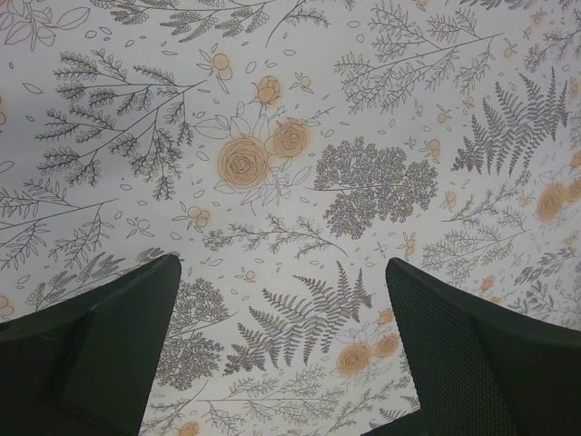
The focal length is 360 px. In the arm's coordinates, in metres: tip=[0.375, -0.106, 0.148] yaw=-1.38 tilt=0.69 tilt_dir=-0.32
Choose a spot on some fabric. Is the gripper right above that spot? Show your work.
Fabric: at (289, 144)
Spot straight below the gripper: (216, 197)
Gap right in the image ≈ 0.058 m
Gap up in the image ≈ 0.038 m
Image right, in the arm's axes = (cos(yaw), sin(yaw)) = (cos(-1.38), sin(-1.38)) = (0.190, -0.982)
Image up, in the arm's axes = (-sin(yaw), cos(yaw)) = (0.982, 0.190)
Move = gap right × image right + gap up × image up = 0.058 × (0.190, -0.982) + 0.038 × (0.982, 0.190) = (0.048, -0.050) m
New position = tip + move = (0.375, -0.106) + (0.048, -0.050) = (0.423, -0.156) m
Distance to move = √(0.048² + (-0.050)²) = 0.069 m
Lined up (within 0.02 m)? 0.069 ≥ 0.02, so no
